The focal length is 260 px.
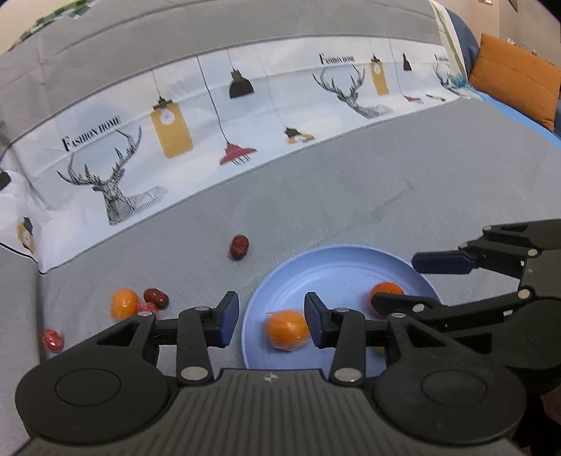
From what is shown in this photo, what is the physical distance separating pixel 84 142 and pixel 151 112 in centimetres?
15.0

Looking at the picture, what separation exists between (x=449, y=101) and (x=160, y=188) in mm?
991

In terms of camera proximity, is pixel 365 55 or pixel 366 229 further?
pixel 365 55

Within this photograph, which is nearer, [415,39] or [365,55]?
[365,55]

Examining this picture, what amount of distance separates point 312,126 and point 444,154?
0.308 m

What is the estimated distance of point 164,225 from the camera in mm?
388

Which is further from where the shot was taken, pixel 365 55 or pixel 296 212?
pixel 365 55

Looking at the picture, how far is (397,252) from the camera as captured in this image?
30.2 cm

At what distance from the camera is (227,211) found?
0.393 meters

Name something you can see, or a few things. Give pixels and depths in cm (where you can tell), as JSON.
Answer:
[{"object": "orange cushion", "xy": [515, 88]}, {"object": "printed deer cloth", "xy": [175, 140], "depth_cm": 47.5}, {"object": "blue plate", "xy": [337, 267], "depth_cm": 29.2}, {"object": "red date", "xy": [239, 246], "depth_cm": 32.6}, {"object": "wrapped orange fruit", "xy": [288, 330], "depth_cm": 22.3}, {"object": "red wrapped fruit", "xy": [52, 340]}]

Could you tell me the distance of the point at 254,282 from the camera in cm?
30.0

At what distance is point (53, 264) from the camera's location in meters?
0.339

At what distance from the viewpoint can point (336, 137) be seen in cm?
53.2

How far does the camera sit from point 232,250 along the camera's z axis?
32.7cm

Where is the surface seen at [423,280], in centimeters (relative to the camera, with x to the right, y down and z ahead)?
(16.2, 4.8, 24.4)

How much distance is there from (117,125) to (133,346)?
505mm

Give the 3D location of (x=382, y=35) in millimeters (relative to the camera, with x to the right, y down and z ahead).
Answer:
(350, -638, 596)

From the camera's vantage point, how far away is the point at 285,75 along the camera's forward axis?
21.10 inches
